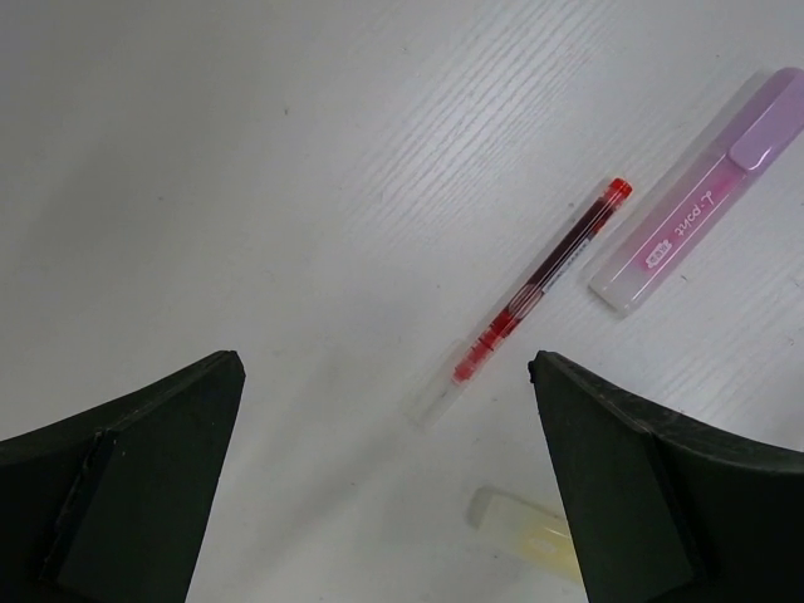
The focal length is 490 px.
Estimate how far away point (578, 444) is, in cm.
11.3
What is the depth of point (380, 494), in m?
0.242
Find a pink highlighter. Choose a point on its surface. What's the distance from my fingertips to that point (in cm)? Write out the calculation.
Where the fingertips would meet: pixel (386, 362), depth ≈ 14.9 cm
Pink highlighter: pixel (769, 122), depth ≈ 19.6 cm
Ahead = object depth - fingertip depth = 19.6 - 14.9 = 4.7 cm
Right of the fingertips ≈ 15.2 cm
Down from the fingertips ≈ -9.1 cm
Straight-line distance = √(ahead² + right² + down²) = √(4.7² + 15.2² + (-9.1)²) = 18.3 cm
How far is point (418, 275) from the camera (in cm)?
23.0
